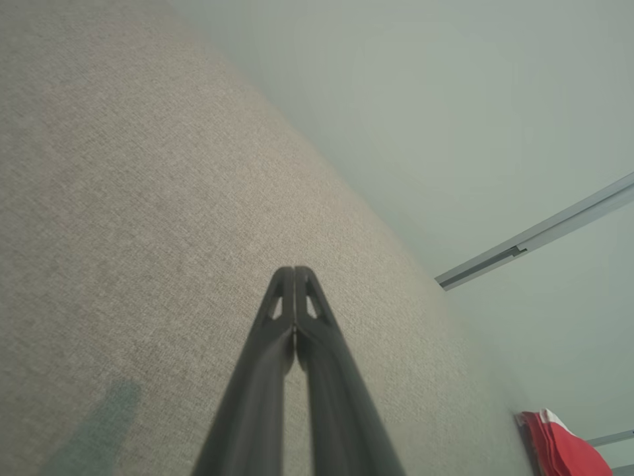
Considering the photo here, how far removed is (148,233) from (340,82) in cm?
62.7

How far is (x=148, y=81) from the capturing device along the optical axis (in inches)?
10.04

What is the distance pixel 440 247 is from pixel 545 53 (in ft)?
1.522

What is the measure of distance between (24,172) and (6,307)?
0.069 meters

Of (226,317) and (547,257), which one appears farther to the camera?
(547,257)

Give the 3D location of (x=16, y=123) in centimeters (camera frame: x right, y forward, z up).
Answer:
(-15.6, 15.7, 6.0)

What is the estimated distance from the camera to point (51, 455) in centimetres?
11.0

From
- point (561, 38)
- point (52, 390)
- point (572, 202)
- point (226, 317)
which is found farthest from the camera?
point (572, 202)

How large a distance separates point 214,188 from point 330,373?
202 millimetres

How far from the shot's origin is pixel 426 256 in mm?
900

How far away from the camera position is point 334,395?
0.061 metres

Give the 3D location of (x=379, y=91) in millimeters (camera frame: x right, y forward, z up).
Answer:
(130, 695, 306)

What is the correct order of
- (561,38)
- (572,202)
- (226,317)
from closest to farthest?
(226,317) → (561,38) → (572,202)

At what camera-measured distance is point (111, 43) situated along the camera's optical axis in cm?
25.1

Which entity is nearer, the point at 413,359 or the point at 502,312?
the point at 413,359

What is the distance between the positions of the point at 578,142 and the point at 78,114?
850 mm

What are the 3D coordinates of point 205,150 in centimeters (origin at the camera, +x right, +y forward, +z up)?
(-8.9, 25.8, 7.0)

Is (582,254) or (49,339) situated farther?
(582,254)

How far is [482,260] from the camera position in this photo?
889 millimetres

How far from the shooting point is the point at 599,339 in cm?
93.8

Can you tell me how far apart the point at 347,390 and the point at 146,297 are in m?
0.138

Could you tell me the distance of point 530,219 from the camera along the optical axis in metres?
0.801

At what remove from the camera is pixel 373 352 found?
27.9cm
